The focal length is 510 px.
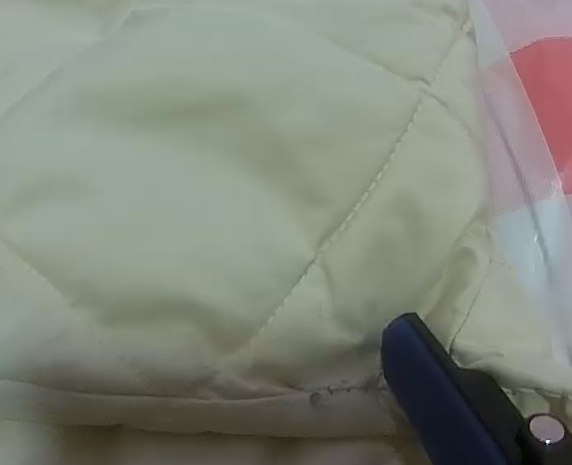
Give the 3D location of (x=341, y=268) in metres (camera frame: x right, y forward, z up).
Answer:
(0.013, 0.120, -0.008)

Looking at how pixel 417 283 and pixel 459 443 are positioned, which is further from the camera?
pixel 417 283

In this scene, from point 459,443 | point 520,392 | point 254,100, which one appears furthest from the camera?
point 254,100

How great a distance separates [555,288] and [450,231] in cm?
3.6

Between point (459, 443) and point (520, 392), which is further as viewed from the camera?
point (520, 392)

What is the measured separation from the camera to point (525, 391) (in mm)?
108

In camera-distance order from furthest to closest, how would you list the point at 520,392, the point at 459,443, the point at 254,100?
the point at 254,100 → the point at 520,392 → the point at 459,443

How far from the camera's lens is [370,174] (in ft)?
0.413

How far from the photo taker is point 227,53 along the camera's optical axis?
0.135 m

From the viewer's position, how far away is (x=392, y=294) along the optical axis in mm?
121

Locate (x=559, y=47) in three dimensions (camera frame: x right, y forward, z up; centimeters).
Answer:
(10.6, 16.3, 6.3)

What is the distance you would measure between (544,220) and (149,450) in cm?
12.1

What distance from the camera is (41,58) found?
14.8 centimetres

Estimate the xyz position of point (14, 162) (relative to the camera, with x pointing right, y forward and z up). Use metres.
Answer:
(-0.075, 0.128, 0.019)

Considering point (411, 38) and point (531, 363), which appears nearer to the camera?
point (531, 363)

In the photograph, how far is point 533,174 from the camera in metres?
0.142

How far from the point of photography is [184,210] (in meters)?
0.122

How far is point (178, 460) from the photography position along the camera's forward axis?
4.46 inches

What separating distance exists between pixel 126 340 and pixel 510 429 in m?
0.084

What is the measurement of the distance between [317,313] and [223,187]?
0.038 metres

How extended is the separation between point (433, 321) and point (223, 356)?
0.051 metres

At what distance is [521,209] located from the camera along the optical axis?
0.137m

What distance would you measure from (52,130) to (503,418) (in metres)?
0.131
